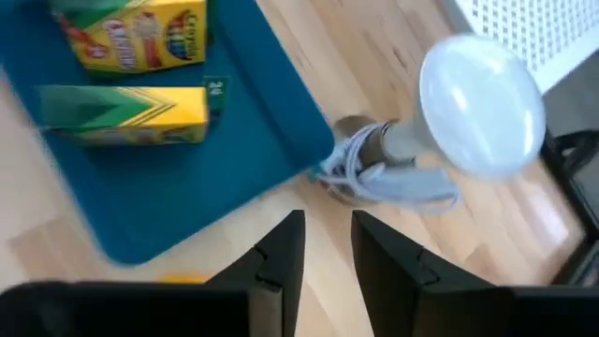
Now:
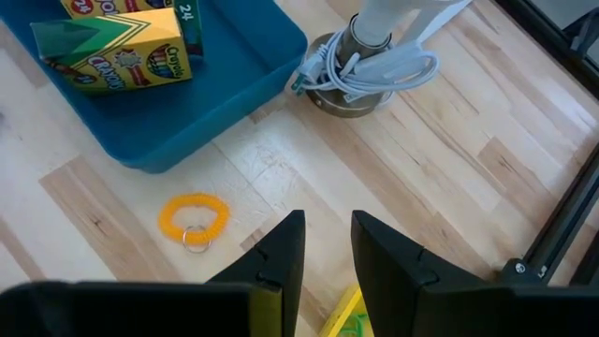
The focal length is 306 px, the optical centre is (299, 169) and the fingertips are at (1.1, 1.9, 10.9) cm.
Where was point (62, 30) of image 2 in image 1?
[75, 99]
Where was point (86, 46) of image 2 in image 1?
[99, 121]
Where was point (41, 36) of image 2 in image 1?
[50, 102]
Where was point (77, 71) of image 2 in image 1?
[80, 137]
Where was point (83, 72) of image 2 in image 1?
[88, 138]
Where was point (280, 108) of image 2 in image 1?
[289, 189]
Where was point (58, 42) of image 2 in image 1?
[68, 113]
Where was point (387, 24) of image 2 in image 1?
[415, 148]
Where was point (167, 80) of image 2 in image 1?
[173, 142]
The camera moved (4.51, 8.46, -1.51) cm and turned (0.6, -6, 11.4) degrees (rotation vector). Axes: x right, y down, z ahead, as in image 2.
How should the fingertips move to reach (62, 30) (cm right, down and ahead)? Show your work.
Same point in image 1: (75, 99)
Lens distortion: small
Without the rotation = (75, 99) rotated by (-0.6, 6, -11.4) degrees = (113, 146)
Disparity in y = 146 - 30 = 116 px
Pixels from centre = 146 - 169 = -23 px
Depth = (focal length × move down - pixels from centre × move ahead) / disparity = (306 × 8.46 - (-23) × (-1.51)) / 116 = (2588.76 - 34.73) / 116 = 2554.03 / 116 = 22.0 cm
Right of the camera ≈ -17.3 cm
Down from the camera ≈ -10.2 cm
Offset = (right, down, depth) - fingertips = (-17.3, -10.2, 22.0) - (1.1, 1.9, 10.9) = (-18.4, -12.1, 11.1) cm
Would closing now pinch that exact spot? no
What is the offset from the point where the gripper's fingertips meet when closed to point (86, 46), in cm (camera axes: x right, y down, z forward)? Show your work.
Same point in image 1: (99, 121)
Lens distortion: small
Without the rotation = (99, 121) rotated by (-0.6, 6, -11.4) degrees = (137, 162)
Disparity in y = 162 - 46 = 116 px
Pixels from centre = 162 - 169 = -7 px
Depth = (focal length × move down - pixels from centre × move ahead) / disparity = (306 × 8.46 - (-7) × (-1.51)) / 116 = (2588.76 - 10.57) / 116 = 2578.19 / 116 = 22.2 cm
Right of the camera ≈ -15.7 cm
Down from the camera ≈ -9.1 cm
Offset = (right, down, depth) - fingertips = (-15.7, -9.1, 22.2) - (1.1, 1.9, 10.9) = (-16.8, -11.0, 11.3) cm
Would closing now pinch that exact spot? no
